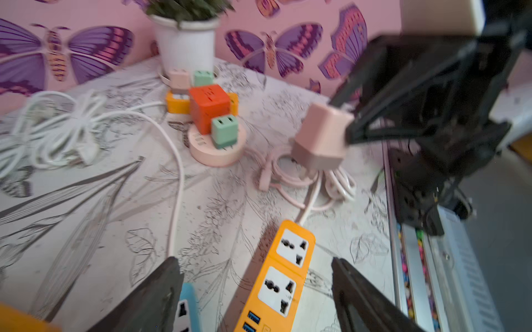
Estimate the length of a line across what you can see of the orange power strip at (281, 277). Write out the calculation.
Actual span ~ 4.8 cm
Opposite edges: (261, 269), (303, 287)
Span in the image = sqrt((303 - 261)**2 + (287 - 269)**2) = 46 px
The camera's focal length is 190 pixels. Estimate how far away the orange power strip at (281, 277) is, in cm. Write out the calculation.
Depth = focal length * actual span / span in the image = 190 * 4.8 / 46 = 19.8 cm
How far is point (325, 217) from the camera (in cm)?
29.6
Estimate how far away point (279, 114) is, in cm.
47.0
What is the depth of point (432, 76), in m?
0.11
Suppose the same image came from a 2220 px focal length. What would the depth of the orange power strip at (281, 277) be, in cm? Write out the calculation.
Depth = focal length * actual span / span in the image = 2220 * 4.8 / 46 = 231.7 cm
